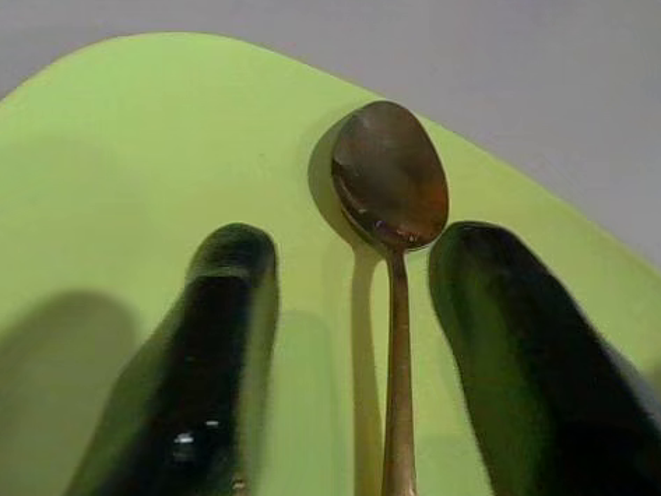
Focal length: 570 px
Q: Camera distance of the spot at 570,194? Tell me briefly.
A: The depth of the spot at 570,194 is 23.6 cm.
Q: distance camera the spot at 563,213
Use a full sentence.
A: The spot at 563,213 lies at roughly 20.3 cm from the camera.
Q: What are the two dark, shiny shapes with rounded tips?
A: They are the fingers of the gripper.
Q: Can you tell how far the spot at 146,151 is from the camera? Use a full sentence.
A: Measured from the camera, the spot at 146,151 is 15.1 cm away.
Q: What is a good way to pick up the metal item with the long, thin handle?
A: Close gently on both sides of the handle and lift it steadily so that it doesn't twist.
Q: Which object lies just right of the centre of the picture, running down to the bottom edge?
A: It is a metal spoon.
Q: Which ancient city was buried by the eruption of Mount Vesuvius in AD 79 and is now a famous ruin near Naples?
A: Pompeii
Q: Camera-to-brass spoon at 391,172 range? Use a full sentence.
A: Seen from the camera, the brass spoon at 391,172 lies at a depth of 18.3 cm.
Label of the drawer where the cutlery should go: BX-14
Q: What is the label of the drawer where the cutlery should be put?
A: BX-14
